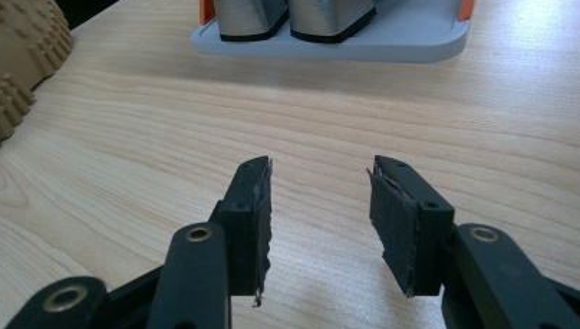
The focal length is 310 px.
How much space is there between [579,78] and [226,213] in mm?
198

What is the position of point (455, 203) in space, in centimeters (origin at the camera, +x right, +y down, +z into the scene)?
(7.2, 1.7, 13.5)

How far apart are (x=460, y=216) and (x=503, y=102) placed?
0.08 metres

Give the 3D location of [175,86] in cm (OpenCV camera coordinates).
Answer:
(-9.7, -6.6, 26.6)

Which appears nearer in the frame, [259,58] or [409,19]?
[409,19]

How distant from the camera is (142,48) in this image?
343mm

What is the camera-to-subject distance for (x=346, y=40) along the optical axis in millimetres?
222

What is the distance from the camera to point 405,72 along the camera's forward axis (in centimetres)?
20.1

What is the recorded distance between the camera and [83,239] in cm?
17.8

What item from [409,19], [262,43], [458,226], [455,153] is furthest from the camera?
[262,43]

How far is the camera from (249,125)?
0.21 meters

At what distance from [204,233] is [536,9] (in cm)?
26.2

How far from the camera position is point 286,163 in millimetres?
176

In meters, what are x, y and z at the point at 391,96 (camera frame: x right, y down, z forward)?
(0.062, -0.041, 0.189)

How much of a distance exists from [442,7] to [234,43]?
0.541 ft

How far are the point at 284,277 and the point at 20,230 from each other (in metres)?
0.18

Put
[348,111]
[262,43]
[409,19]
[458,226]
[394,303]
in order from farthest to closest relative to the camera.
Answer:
1. [262,43]
2. [409,19]
3. [348,111]
4. [394,303]
5. [458,226]

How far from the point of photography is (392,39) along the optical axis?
0.21 meters

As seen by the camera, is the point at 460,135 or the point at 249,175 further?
the point at 460,135

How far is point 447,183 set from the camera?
142 millimetres

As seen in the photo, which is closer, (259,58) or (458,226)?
(458,226)

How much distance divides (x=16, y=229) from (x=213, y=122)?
0.14m

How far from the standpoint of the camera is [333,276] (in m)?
0.13
